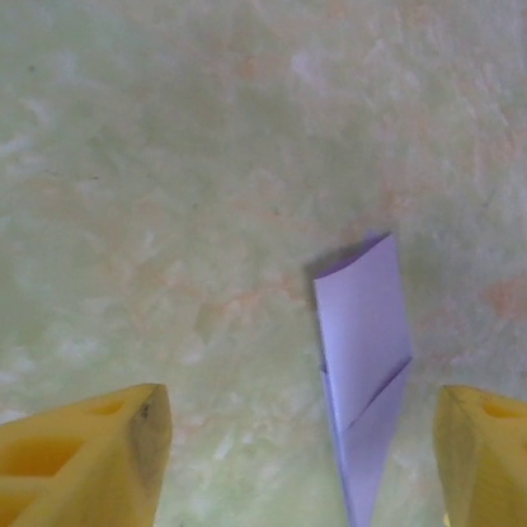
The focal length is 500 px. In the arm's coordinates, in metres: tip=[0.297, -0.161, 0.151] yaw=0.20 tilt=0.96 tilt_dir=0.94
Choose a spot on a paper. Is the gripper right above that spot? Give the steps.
Paper: at (360, 295)
Spot straight below the gripper: (43, 316)
Offset right in the picture: about 0.197 m
Offset up in the picture: about 0.001 m
Picture right, in the arm's axes = (cos(yaw), sin(yaw)) = (cos(0.20), sin(0.20)) = (0.980, 0.199)
Picture up, in the arm's axes = (-sin(yaw), cos(yaw)) = (-0.199, 0.980)
Move = offset right * picture right + offset up * picture up = 0.197 * (0.980, 0.199) + 0.001 * (-0.199, 0.980) = (0.193, 0.040) m
Goal = tip + move = (0.297, -0.161) + (0.193, 0.040) = (0.490, -0.121) m
Distance to move = sqrt(0.193^2 + 0.040^2) = 0.197 m
Lined up (within 0.02 m)? 0.197 >= 0.02, so no
